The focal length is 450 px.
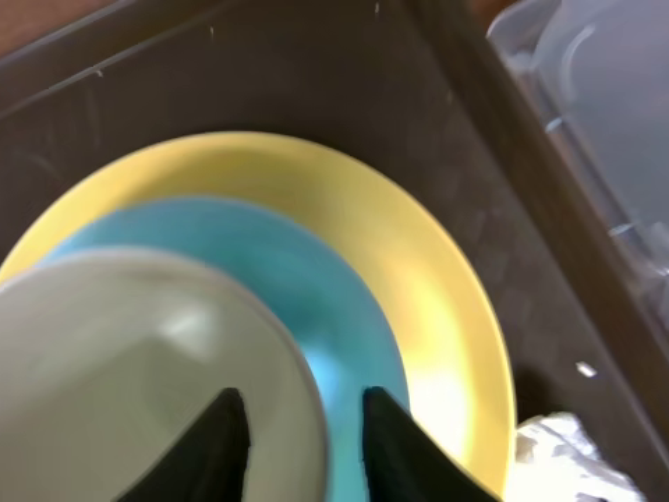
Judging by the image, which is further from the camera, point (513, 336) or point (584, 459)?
point (513, 336)

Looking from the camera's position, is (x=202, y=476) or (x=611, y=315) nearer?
(x=202, y=476)

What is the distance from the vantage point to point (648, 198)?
0.169 m

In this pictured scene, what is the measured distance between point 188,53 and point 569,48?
0.148m

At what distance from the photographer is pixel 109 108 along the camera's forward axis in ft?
0.587

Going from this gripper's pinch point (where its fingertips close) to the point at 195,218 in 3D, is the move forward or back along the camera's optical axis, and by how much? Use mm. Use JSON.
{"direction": "forward", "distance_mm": 26}

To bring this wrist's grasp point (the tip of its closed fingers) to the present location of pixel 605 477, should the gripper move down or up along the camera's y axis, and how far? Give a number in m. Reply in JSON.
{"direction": "down", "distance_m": 0.031}

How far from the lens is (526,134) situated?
17.2cm

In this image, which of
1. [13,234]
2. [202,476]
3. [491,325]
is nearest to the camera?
[202,476]

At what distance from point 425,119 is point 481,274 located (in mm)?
63

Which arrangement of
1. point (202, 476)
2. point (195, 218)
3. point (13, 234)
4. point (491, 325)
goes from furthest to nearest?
point (13, 234) → point (491, 325) → point (195, 218) → point (202, 476)

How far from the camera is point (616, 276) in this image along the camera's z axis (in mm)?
163

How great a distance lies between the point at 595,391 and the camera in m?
0.164

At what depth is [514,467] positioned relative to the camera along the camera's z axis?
139 millimetres

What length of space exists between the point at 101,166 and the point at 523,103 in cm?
16.4

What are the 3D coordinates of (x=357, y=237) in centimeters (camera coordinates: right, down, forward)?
(0.8, -0.5, 16.3)

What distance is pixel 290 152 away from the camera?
0.159m

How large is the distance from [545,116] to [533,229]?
0.042 metres

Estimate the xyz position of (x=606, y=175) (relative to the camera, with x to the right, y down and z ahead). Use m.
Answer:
(0.097, -0.027, 0.170)

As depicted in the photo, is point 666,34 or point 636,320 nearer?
point 636,320

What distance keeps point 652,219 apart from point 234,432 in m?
0.162

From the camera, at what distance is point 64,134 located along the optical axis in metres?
0.177

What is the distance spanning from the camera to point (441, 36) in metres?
0.183

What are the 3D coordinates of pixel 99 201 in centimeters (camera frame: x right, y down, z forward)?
(-8.4, -1.8, 15.5)

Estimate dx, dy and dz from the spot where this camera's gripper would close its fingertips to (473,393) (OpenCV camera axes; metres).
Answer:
(0.054, 0.013, 0.059)

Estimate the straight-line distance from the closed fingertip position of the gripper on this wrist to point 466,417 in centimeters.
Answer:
8.2

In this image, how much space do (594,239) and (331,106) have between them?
10.8 centimetres
